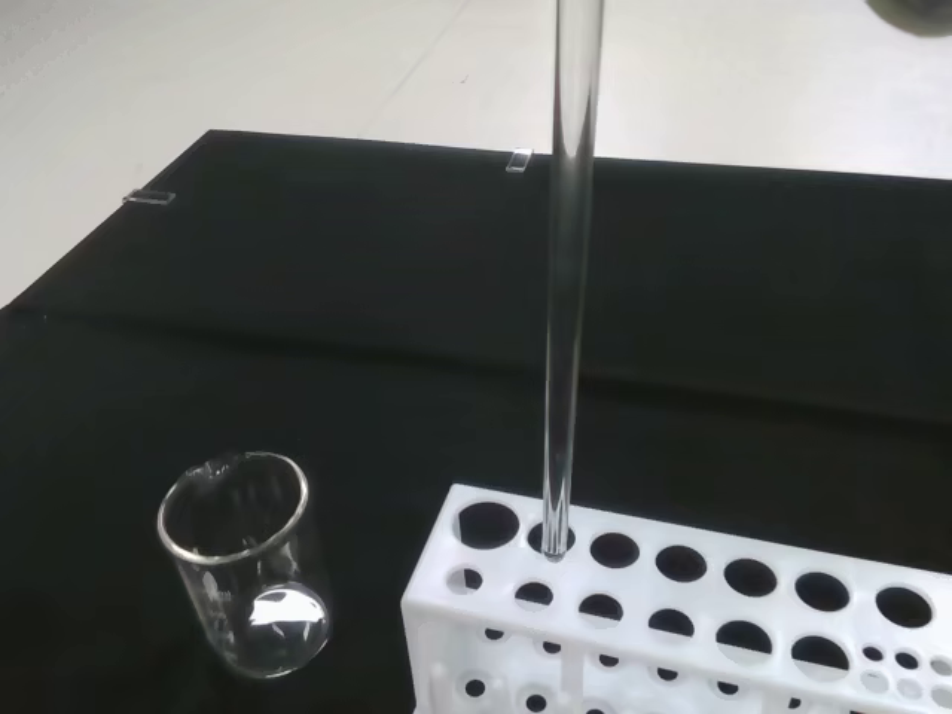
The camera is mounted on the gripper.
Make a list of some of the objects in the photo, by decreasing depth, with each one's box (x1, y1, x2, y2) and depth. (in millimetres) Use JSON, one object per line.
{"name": "black tablecloth", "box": [0, 134, 952, 713], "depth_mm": 633}
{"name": "glass beaker", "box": [158, 452, 330, 678], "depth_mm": 460}
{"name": "white test tube rack", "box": [402, 485, 952, 714], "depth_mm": 377}

